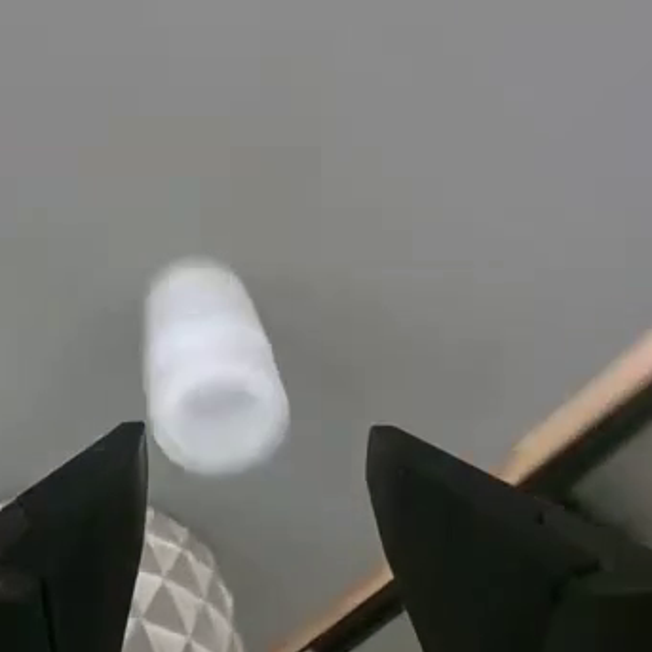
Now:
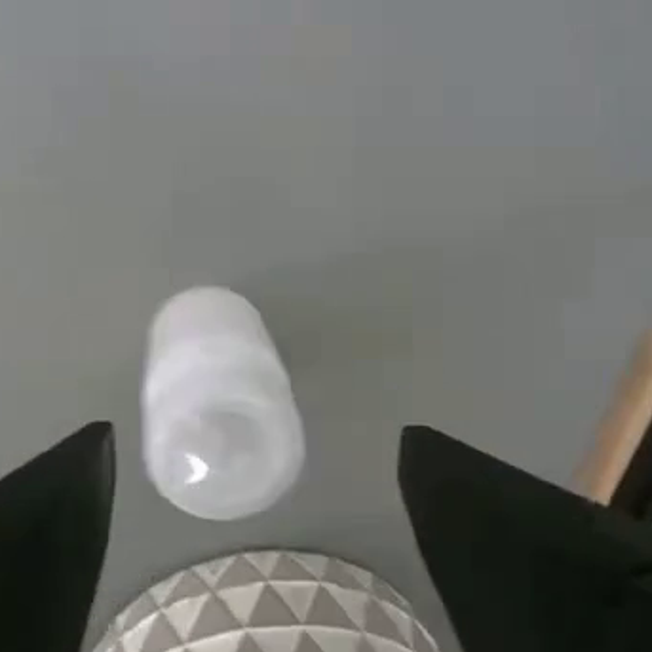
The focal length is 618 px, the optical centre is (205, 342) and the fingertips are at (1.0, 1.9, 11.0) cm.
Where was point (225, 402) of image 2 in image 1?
[233, 383]
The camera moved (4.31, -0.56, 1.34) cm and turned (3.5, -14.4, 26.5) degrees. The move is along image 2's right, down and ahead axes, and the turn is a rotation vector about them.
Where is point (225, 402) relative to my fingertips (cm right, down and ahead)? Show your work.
Match in image 1: (233, 383)
Lens distortion: small
With the camera's turn undone = (233, 383) rotated by (-3.5, 14.4, -26.5) degrees = (414, 368)
Parallax in x = 414 - 225 = 189 px
Pixels from centre = 414 - 205 = 209 px
Depth = (focal length * move right - pixels from centre * move ahead) / parallax = (618 * 4.31 - 209 * 1.34) / 189 = (2663.58 - 280.06) / 189 = 2383.52 / 189 = 12.6 cm
Right of the camera = (x - centre x) * depth / focal length = (225 - 205) * 12.6 / 618 = 0.4 cm
Down from the camera = (y - centre y) * depth / focal length = (402 - 342) * 12.6 / 618 = 1.2 cm
From the fingertips = (right, down, depth) - fingertips = (0.4, 1.2, 12.6) - (1.0, 1.9, 11.0) = (-0.6, -0.7, 1.6) cm
Is that point where the fingertips would close? no
